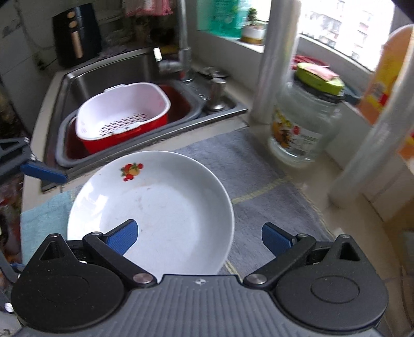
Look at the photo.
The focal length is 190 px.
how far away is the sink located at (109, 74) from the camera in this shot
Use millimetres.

674 millimetres

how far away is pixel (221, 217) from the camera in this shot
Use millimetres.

201 millimetres

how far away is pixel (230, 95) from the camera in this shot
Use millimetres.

411 millimetres

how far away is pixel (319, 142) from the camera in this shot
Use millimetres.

243 millimetres

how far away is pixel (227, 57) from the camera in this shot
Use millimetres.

465 millimetres

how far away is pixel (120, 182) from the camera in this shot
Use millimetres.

235 millimetres

